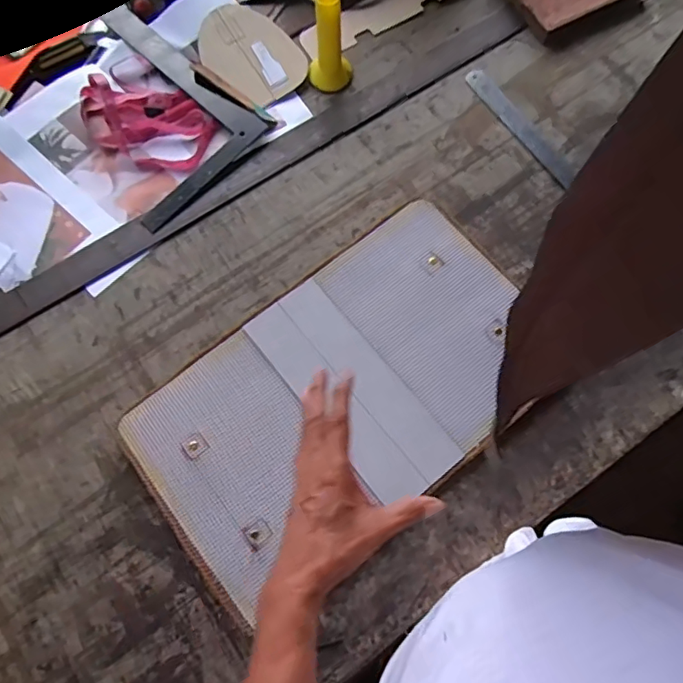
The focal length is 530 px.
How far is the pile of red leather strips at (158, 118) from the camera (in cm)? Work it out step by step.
Edges: (79, 100), (220, 128)
Actual span ≈ 19.1 cm
Span in the image = sqrt((220 - 79)^2 + (128 - 100)^2) = 144 px
Depth = focal length * actual span / span in the image = 530 * 19.1 / 144 = 70.3 cm
